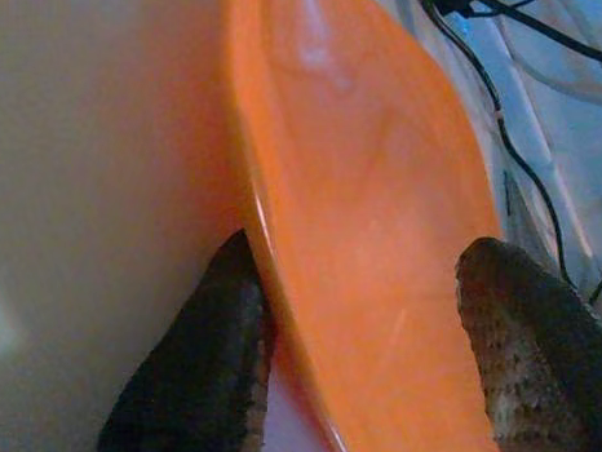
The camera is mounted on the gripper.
* **dist the surface at (260, 442) to the surface at (482, 16):** 435 mm.
* **distance to the surface at (437, 12) minus distance to the surface at (79, 230):** 312 mm.
* **the surface at (482, 16) depth estimate:** 425 mm.
* **lens-to-surface at (260, 442) distance:** 74 mm.
